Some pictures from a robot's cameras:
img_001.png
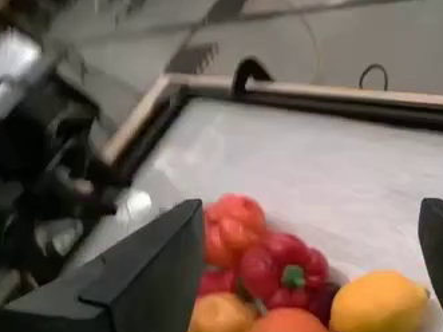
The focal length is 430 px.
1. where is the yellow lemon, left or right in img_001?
right
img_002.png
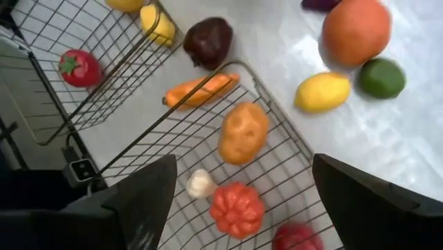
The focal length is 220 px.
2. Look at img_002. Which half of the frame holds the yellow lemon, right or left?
right
